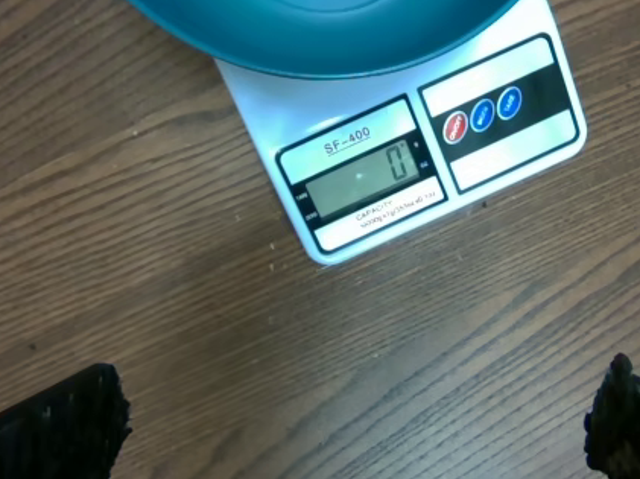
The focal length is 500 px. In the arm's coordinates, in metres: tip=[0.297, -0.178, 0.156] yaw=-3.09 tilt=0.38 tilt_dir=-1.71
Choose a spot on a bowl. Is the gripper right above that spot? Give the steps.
Bowl: pixel (321, 5)
Going straight down, the gripper lands at: (343, 264)
Gap right in the picture ≈ -0.011 m
Gap up in the picture ≈ 0.114 m
Picture right, in the arm's axes = (cos(yaw), sin(yaw)) = (cos(-3.09), sin(-3.09)) = (-0.999, -0.052)
Picture up, in the arm's axes = (-sin(yaw), cos(yaw)) = (0.052, -0.999)
Move = gap right × picture right + gap up × picture up = -0.011 × (-0.999, -0.052) + 0.114 × (0.052, -0.999) = (0.017, -0.113) m
Target = tip + move = (0.297, -0.178) + (0.017, -0.113) = (0.314, -0.291) m
Length of the move = √(0.017² + (-0.113)²) = 0.114 m
Lined up (within 0.02 m)? 0.114 ≥ 0.02, so no
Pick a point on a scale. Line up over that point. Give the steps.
Scale: pixel (490, 111)
Going straight down, the gripper lands at: (343, 264)
Gap right in the picture ≈ 0.069 m
Gap up in the picture ≈ 0.075 m
Picture right, in the arm's axes = (cos(yaw), sin(yaw)) = (cos(-3.09), sin(-3.09)) = (-0.999, -0.052)
Picture up, in the arm's axes = (-sin(yaw), cos(yaw)) = (0.052, -0.999)
Move = gap right × picture right + gap up × picture up = 0.069 × (-0.999, -0.052) + 0.075 × (0.052, -0.999) = (-0.065, -0.079) m
Target = tip + move = (0.297, -0.178) + (-0.065, -0.079) = (0.232, -0.257) m
Length of the move = √((-0.065)² + (-0.079)²) = 0.102 m
Lined up before moving (within 0.02 m)? 0.102 ≥ 0.02, so no
